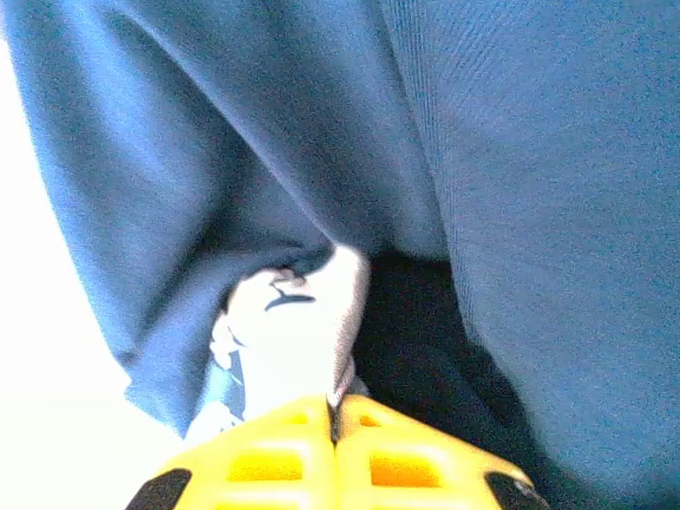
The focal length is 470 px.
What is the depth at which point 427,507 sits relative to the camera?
58mm

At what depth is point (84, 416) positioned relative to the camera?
25.2cm

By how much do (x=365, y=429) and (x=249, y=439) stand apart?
0.73 inches

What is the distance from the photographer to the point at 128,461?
0.762ft

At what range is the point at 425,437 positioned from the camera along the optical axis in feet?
0.240

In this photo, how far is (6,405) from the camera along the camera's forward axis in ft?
0.891

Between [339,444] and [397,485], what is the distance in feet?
0.038

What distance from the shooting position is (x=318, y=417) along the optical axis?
0.263 ft

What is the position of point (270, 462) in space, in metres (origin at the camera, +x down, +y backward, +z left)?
(0.032, -0.072, 0.011)

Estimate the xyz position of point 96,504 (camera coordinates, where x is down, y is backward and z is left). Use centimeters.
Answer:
(12.5, -22.7, 12.2)

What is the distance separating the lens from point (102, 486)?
231 mm

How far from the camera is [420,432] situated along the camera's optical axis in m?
0.075

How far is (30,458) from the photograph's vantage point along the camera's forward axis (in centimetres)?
25.0

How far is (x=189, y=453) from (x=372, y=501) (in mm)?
28

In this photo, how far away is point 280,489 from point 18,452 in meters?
0.273

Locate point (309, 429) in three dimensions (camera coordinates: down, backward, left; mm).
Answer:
(28, -75, 5)

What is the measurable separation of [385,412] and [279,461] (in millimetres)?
21
